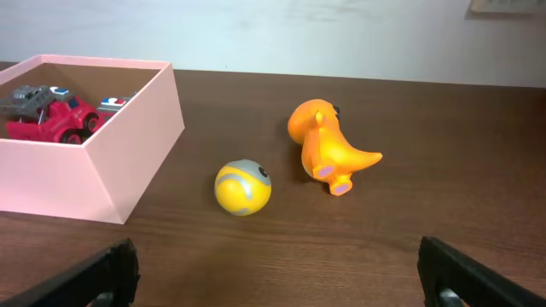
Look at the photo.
With x increasing to the right across the image, is the x-coordinate of the orange dinosaur greater than that of the yellow ball?
yes
If a scanner bar swept this photo starting at its right side, which would it pass over sooner, the yellow ball or the orange dinosaur?
the orange dinosaur
If every pixel's y were replaced by height minus y, which side would the white-walled box at (128, 146) land on, left or right?
left
